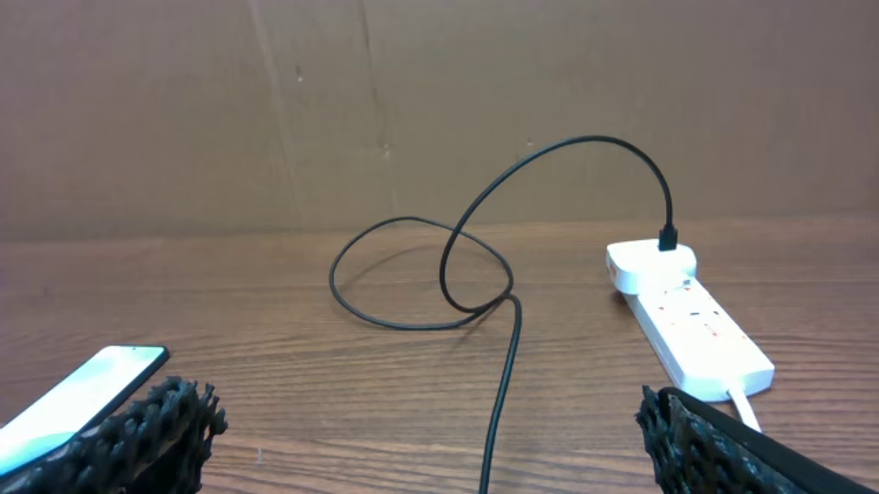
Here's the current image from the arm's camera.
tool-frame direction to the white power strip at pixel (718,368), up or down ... Down.
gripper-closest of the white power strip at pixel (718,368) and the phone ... The white power strip.
